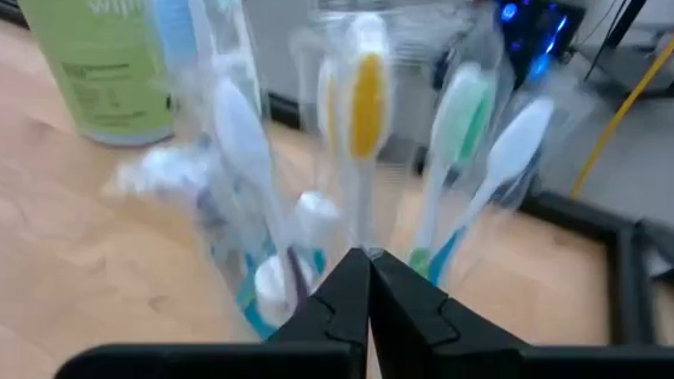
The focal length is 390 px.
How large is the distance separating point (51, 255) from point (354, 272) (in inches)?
10.13

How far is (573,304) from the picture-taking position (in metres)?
0.267

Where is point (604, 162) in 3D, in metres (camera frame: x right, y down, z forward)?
(1.205, -0.122, 1.775)

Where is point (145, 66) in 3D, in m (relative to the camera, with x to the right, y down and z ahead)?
(-0.137, -0.088, 0.276)

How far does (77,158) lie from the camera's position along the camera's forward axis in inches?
12.53

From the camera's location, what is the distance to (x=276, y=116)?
37.4 centimetres

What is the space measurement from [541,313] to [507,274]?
3.2 centimetres

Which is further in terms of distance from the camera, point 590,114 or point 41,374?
point 590,114

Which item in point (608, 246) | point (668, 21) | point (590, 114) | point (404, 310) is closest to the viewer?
point (404, 310)

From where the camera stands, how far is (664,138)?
1965 millimetres

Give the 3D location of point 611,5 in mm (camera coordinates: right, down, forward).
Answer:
(1766, -1185, 2547)

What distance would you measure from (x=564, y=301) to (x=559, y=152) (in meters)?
1.764

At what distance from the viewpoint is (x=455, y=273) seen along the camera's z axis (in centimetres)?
27.0

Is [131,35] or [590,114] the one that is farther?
[590,114]

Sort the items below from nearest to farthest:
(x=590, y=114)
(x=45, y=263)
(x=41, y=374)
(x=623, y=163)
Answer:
(x=41, y=374)
(x=45, y=263)
(x=623, y=163)
(x=590, y=114)

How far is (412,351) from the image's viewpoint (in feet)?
0.217

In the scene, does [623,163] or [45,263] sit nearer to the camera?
[45,263]

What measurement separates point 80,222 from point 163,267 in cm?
7.7

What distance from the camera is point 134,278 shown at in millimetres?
248

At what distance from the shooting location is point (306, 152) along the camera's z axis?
1.146 feet

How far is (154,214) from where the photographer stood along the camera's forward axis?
285 mm

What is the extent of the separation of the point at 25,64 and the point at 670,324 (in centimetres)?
60.7

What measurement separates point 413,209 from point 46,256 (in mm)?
264
